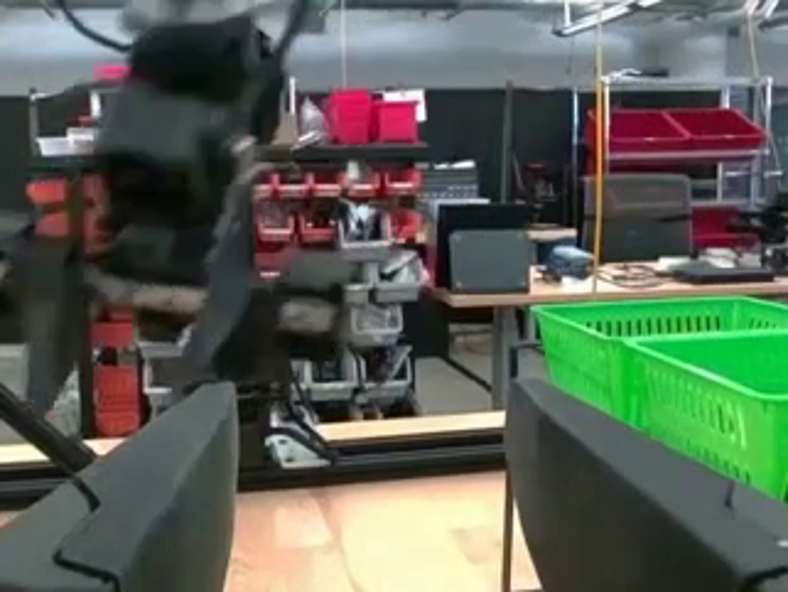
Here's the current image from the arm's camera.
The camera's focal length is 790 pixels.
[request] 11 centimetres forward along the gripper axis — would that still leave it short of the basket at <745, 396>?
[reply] yes
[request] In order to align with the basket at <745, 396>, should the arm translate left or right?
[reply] right
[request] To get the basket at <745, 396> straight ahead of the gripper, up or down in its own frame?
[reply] down
